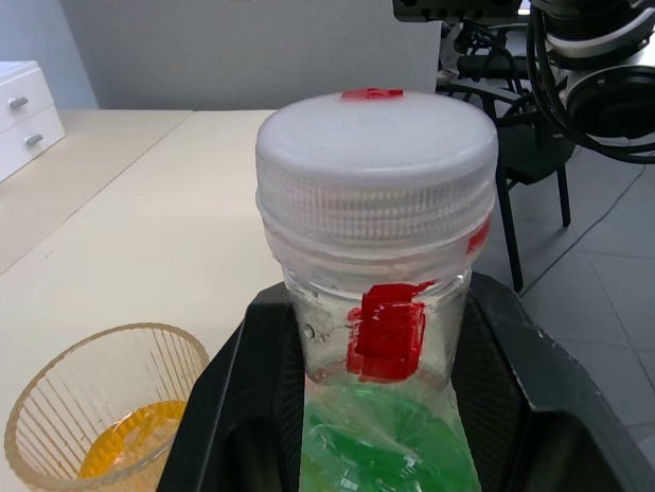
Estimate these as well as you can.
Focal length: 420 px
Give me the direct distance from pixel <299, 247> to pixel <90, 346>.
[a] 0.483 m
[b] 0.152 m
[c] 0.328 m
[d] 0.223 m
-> b
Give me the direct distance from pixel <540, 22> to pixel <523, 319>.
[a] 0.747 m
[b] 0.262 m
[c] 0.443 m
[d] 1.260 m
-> b
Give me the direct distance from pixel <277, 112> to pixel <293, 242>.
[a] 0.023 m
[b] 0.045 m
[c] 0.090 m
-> a
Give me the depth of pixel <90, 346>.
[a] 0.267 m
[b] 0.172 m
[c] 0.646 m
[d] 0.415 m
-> b
